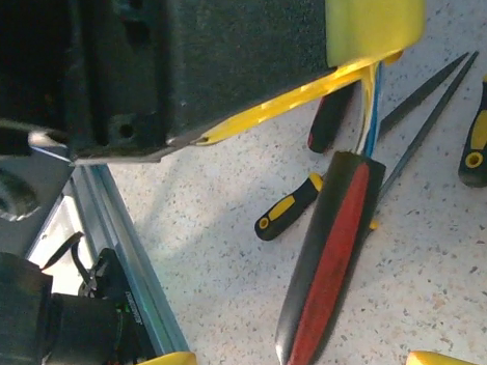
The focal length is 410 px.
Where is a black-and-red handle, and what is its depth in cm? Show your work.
Position in the image: (331, 259)
Endpoints: (299, 256), (350, 273)
Size in the image = sqrt((350 - 299)**2 + (273 - 256)**2) = 54 px
Actual size ~ 1.5 cm
Depth = focal length * actual size / size in the image = 410 * 1.5 / 54 = 11.4 cm
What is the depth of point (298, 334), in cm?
11.3
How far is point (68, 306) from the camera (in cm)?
33.8
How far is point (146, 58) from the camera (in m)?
0.085
